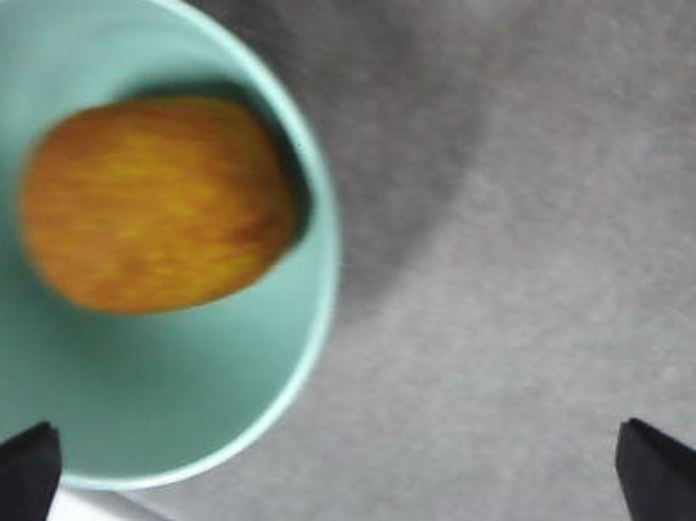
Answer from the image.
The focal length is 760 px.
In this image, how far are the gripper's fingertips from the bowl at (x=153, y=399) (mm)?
Around 97 mm.
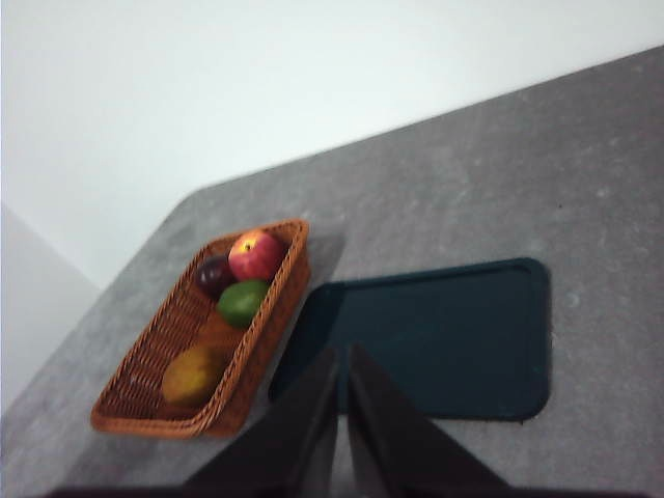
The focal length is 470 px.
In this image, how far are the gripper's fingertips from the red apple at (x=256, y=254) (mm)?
Around 450 mm.
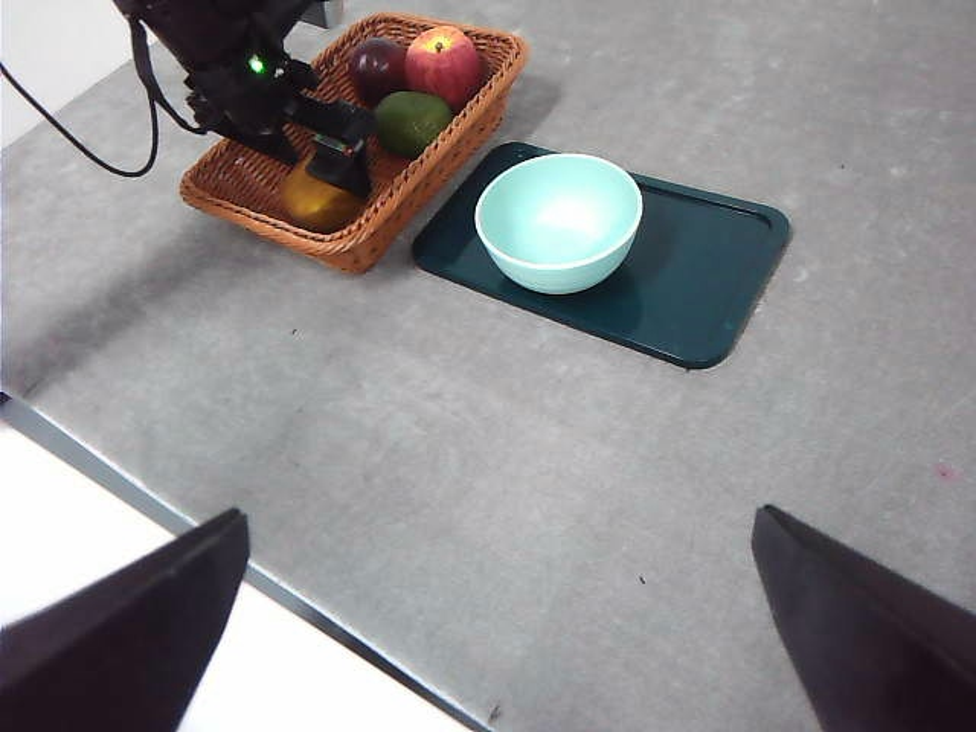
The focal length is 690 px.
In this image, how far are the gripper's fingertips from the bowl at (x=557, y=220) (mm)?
Around 450 mm.
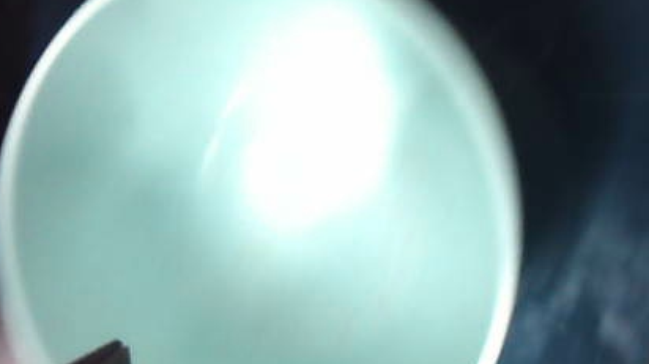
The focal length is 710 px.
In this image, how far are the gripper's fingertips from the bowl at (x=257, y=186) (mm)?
Around 97 mm.
